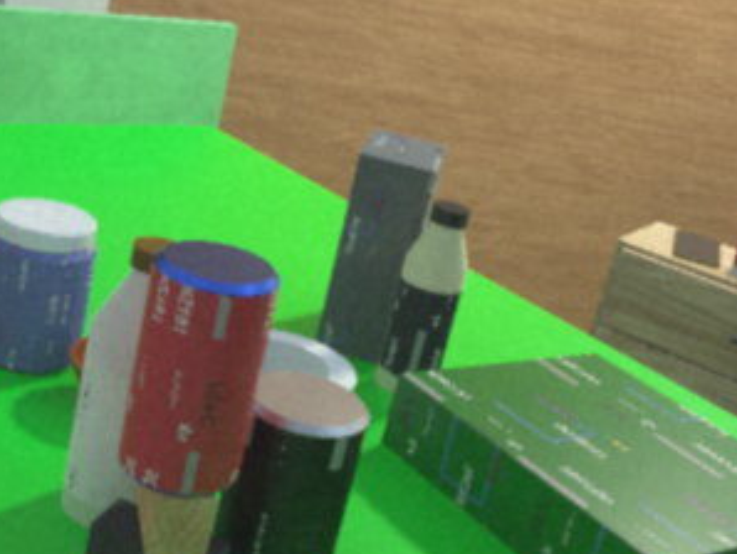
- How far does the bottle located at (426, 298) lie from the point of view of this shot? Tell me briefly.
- Somewhere near 0.986 m.
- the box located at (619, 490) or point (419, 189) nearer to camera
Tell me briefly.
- Looks like the box located at (619, 490).
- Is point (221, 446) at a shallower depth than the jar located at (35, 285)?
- yes
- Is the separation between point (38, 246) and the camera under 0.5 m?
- no
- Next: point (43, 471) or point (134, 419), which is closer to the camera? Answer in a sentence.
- Point (134, 419) is closest.
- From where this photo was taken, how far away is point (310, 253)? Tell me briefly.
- Depth: 1.289 m.
